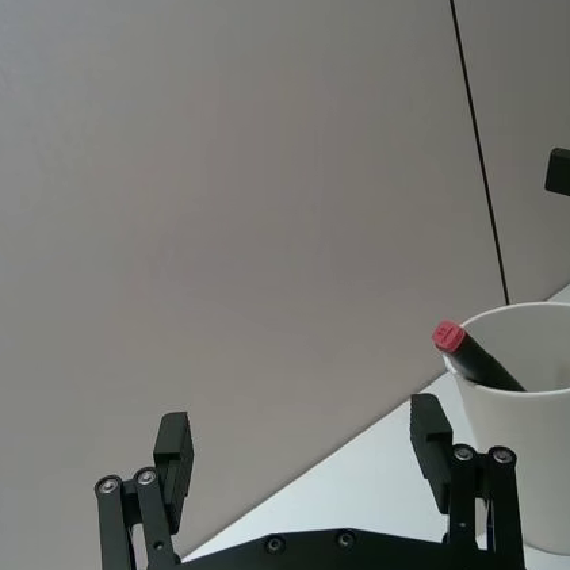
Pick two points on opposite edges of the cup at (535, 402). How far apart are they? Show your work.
Physical size ≈ 13.1 cm
Opposite edges: (527, 542), (542, 302)
Size in pixels = √((542 − 527)² + (542 − 302)²) = 240 px
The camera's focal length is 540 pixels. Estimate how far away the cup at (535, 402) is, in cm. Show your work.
Distance = focal length × physical size ÷ size in pixels = 540 × 13.1 ÷ 240 = 29.5 cm
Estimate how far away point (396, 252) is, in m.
0.41
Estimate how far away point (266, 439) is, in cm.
36.8
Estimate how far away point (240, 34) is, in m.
0.33
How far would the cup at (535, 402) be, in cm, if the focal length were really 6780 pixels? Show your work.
Distance = focal length × physical size ÷ size in pixels = 6780 × 13.1 ÷ 240 = 370.1 cm
